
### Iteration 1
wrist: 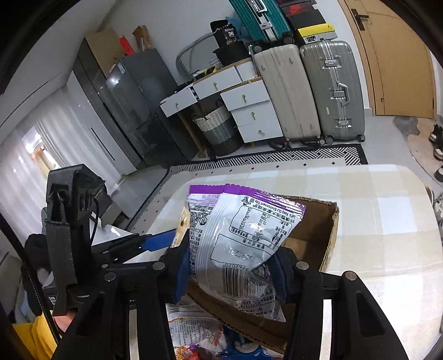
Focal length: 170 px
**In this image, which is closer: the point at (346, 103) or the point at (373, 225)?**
the point at (373, 225)

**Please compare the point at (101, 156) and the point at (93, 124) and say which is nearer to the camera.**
the point at (93, 124)

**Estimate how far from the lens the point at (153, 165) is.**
roughly 2.77m


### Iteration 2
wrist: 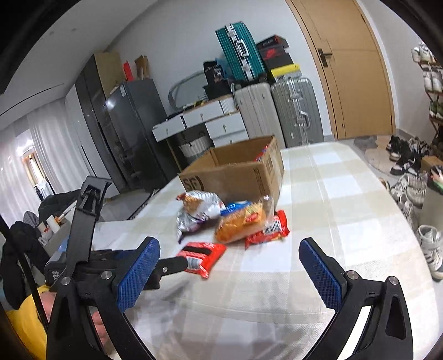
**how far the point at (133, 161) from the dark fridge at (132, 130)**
roughly 0.52m


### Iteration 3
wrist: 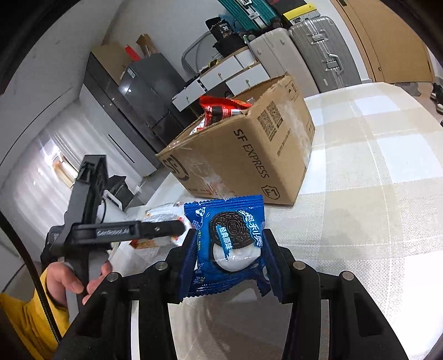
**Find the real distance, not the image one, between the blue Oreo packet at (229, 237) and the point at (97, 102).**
roughly 3.74m


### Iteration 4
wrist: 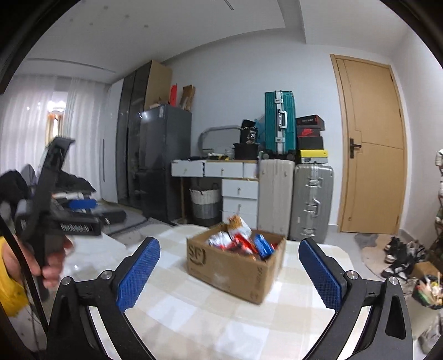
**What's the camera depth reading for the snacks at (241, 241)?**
roughly 0.42m

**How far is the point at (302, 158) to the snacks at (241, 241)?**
roughly 1.49m

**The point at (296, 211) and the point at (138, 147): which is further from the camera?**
the point at (138, 147)

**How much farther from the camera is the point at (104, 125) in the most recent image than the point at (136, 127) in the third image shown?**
0.40m

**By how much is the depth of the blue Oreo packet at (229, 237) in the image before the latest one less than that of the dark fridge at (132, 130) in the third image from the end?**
1.87m

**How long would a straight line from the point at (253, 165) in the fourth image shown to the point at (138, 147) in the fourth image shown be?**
roughly 1.89m

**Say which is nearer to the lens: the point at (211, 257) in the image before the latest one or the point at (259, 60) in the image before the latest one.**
the point at (211, 257) in the image before the latest one

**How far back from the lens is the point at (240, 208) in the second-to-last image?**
roughly 0.13m

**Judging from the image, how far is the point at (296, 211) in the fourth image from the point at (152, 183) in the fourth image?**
roughly 1.97m

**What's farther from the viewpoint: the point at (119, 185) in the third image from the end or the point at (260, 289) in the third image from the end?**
the point at (119, 185) in the third image from the end

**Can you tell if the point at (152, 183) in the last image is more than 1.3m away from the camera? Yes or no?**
yes

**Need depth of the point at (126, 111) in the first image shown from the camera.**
roughly 1.87m

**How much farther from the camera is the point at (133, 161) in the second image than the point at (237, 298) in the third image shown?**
2.16m

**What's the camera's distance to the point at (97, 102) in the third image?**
roughly 2.19m

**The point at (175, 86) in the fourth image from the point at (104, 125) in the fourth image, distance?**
roughly 1.94m

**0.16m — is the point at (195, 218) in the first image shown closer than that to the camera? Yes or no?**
yes

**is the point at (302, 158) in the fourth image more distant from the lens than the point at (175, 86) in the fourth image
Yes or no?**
no

